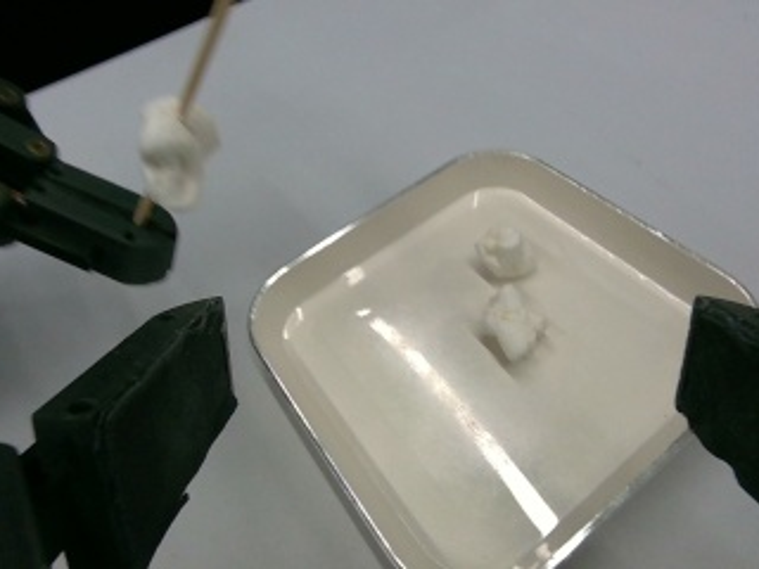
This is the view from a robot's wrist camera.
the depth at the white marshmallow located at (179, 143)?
11 cm

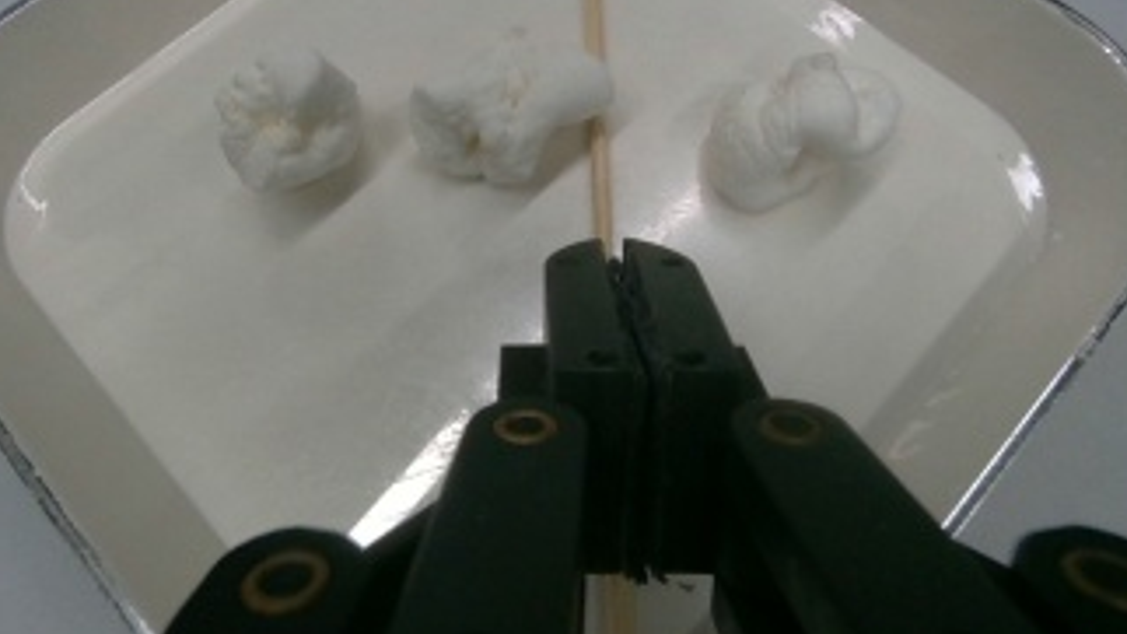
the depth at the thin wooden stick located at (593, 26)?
14 cm

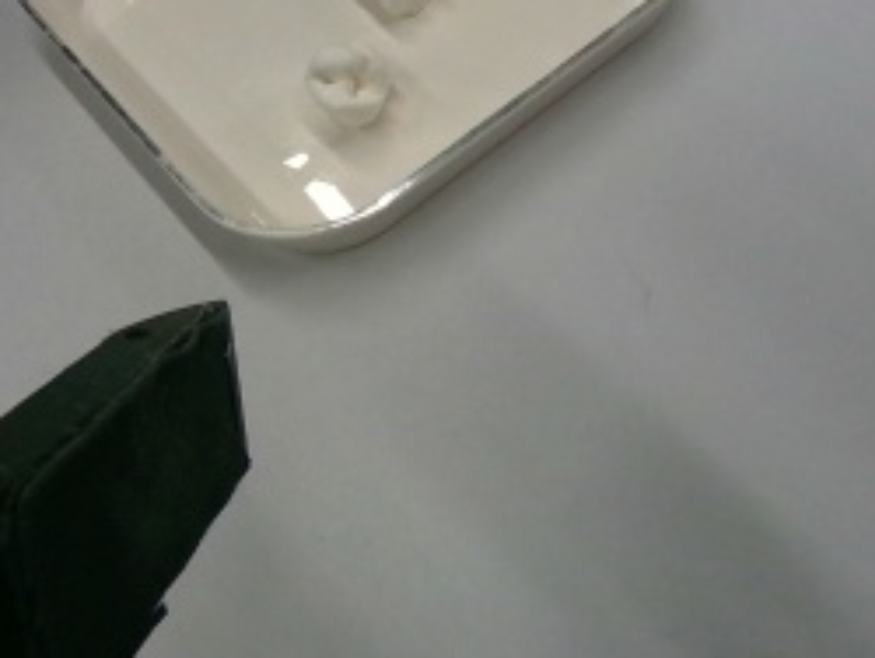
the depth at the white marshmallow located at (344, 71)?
18 cm

